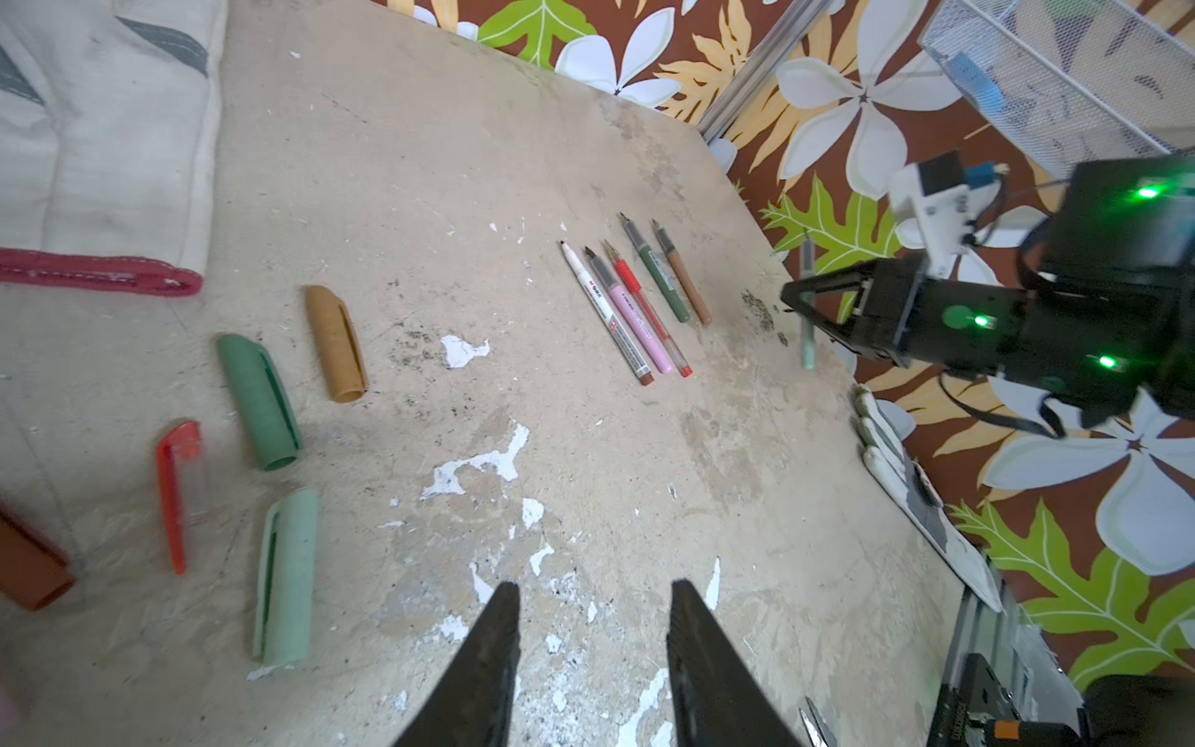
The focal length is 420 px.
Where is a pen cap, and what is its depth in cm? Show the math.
Location: (259, 400)
Edges: (236, 334), (284, 466)
Size in the image = sqrt((284 - 236)^2 + (466 - 334)^2) = 140 px
Actual size: about 5.8 cm
Distance = focal length * actual size / size in the image = 420 * 5.8 / 140 = 17.4 cm
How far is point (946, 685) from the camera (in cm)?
37.7
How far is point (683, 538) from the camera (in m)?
0.281
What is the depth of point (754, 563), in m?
0.309
